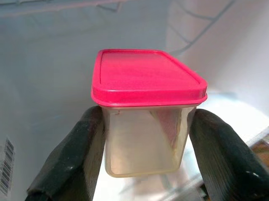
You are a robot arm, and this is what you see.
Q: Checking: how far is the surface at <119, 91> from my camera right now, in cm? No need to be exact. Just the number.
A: 8
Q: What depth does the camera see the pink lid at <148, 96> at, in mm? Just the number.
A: 81
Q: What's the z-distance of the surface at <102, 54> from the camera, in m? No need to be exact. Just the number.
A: 0.14
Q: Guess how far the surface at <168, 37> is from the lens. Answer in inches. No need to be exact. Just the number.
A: 13
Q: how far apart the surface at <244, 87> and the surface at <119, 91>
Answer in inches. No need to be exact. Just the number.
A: 11
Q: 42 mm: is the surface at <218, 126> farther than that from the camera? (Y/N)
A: Y.
